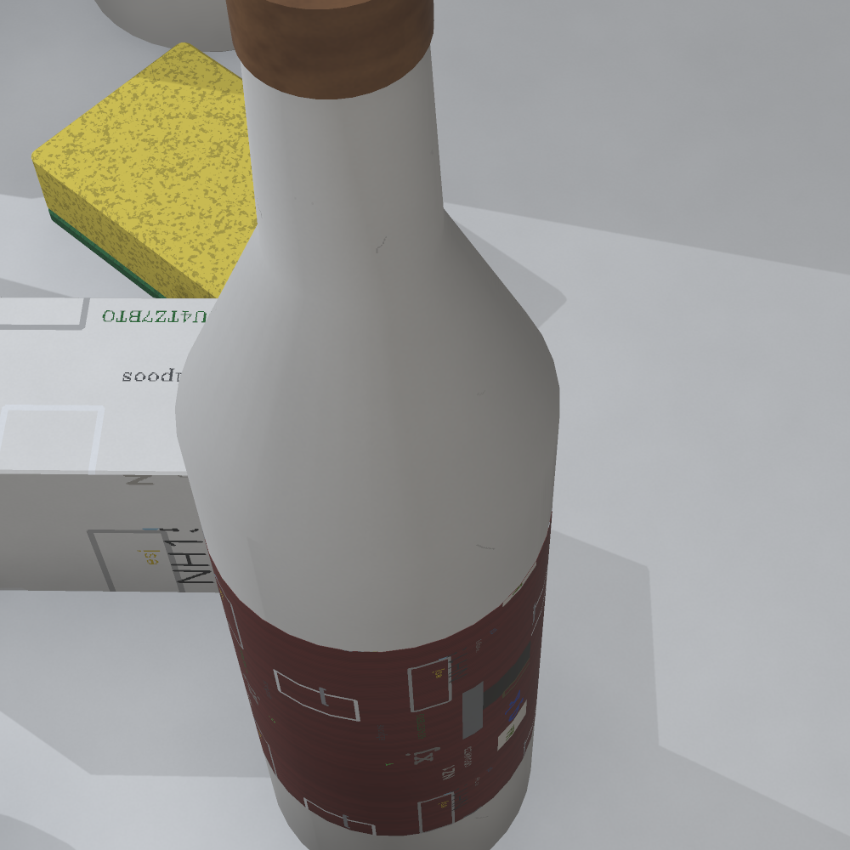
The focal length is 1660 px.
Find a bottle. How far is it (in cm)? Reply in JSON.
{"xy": [371, 450], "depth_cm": 29.1}
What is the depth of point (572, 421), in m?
0.545
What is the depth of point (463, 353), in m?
0.291
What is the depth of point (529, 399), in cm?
31.1
